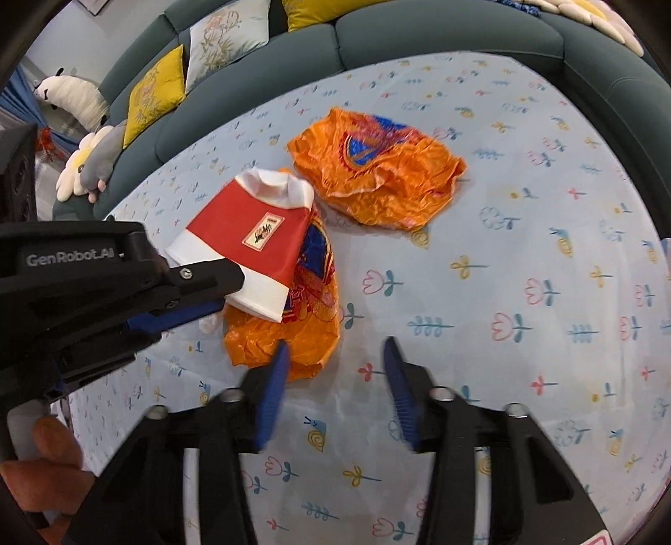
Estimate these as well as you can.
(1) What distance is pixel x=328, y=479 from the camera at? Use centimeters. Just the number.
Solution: 12.0
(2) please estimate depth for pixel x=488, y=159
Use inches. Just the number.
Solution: 5.9
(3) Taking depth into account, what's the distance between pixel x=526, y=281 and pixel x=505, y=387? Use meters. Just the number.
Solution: 0.060
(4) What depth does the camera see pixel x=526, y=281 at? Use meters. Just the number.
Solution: 0.119
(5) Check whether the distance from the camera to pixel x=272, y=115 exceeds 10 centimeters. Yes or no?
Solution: Yes
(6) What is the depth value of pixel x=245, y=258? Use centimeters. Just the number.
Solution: 13.5
